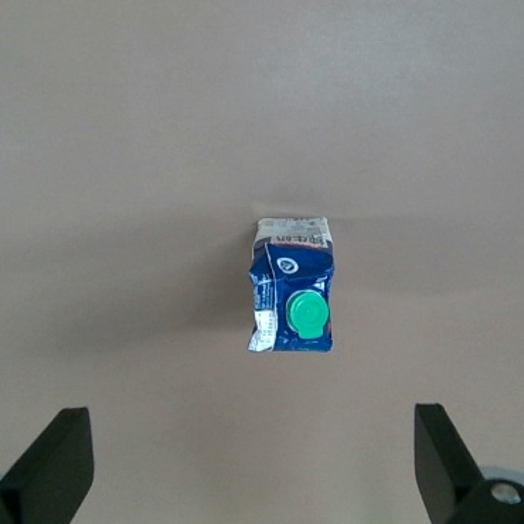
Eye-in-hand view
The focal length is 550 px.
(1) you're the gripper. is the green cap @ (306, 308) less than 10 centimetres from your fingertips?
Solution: No
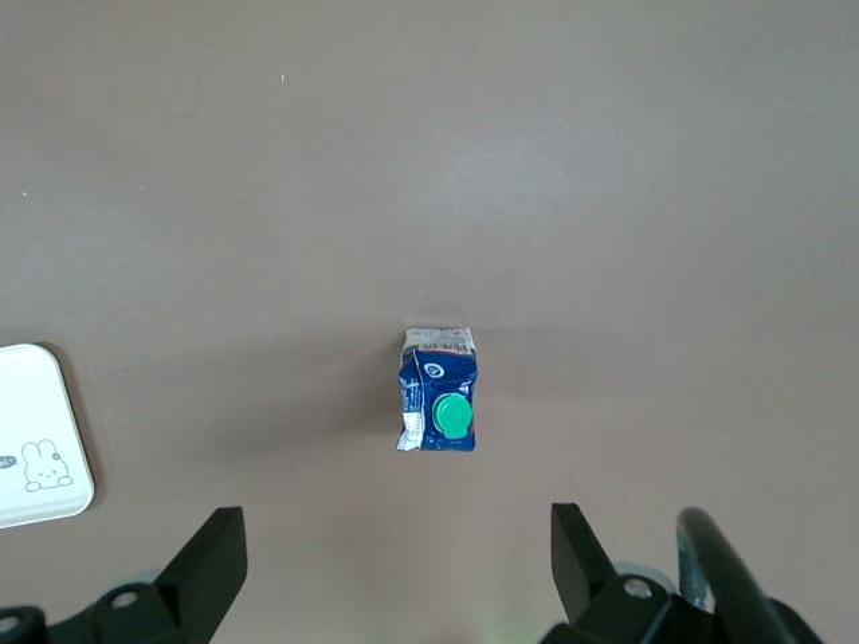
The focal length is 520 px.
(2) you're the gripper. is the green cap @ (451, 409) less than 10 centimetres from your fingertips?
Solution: No
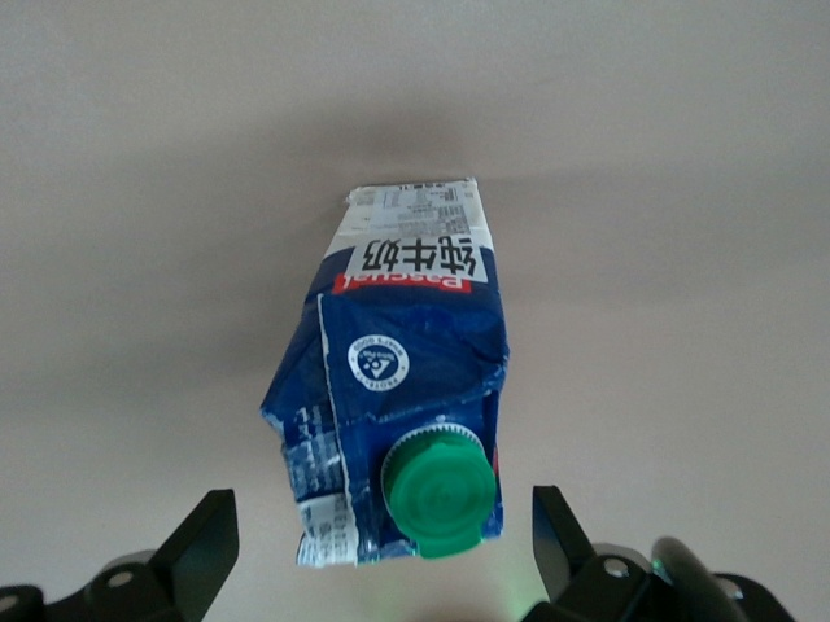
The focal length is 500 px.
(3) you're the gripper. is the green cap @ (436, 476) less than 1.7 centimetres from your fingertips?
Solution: No
